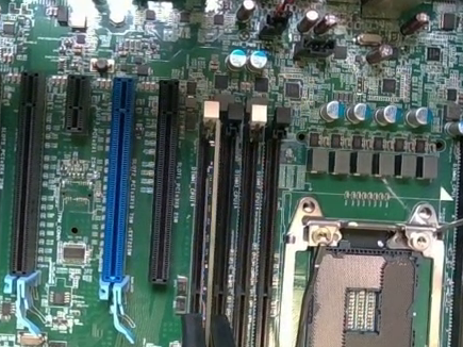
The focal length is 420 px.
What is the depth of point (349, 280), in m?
0.194
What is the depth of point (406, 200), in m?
0.197
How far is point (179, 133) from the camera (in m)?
0.194
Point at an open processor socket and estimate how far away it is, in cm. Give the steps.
Pixel: (366, 293)
Edges: (281, 294), (441, 302)
Size in the image = sqrt((441 - 281)**2 + (302 - 294)**2) = 160 px
Real size ~ 7.7 cm
Depth = focal length * real size / size in the image = 420 * 7.7 / 160 = 20.2 cm
